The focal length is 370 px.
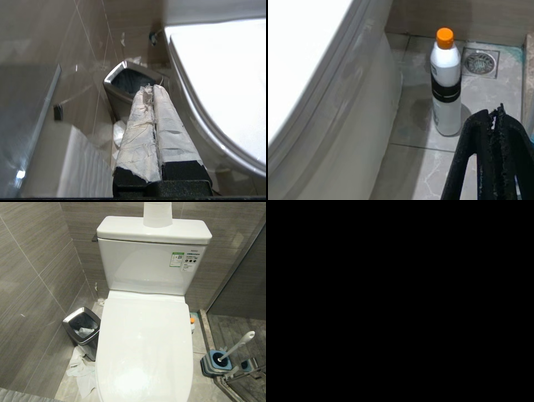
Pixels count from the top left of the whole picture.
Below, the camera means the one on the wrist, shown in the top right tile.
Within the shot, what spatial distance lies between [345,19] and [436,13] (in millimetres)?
567

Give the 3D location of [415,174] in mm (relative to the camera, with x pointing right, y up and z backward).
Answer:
(31, -168, -831)

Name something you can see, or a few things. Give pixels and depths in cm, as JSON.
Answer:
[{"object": "cleaner", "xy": [446, 83], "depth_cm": 75.1}]

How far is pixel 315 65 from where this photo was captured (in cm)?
44.4

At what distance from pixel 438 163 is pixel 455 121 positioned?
0.338ft

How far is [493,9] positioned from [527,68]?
0.174m

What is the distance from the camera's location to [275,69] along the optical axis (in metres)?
0.441

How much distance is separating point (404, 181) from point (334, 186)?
0.185 meters

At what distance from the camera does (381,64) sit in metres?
0.897

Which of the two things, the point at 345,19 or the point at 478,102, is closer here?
the point at 345,19

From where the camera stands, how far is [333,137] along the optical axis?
0.503 meters

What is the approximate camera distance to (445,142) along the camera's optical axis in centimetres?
87.0

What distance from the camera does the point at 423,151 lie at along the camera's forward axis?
2.837 ft

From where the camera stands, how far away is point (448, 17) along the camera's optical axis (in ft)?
3.389

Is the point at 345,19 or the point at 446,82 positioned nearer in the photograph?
the point at 345,19

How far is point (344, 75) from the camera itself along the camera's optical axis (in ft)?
1.647

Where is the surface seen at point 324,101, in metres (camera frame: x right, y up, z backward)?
(-0.089, -0.003, -0.464)
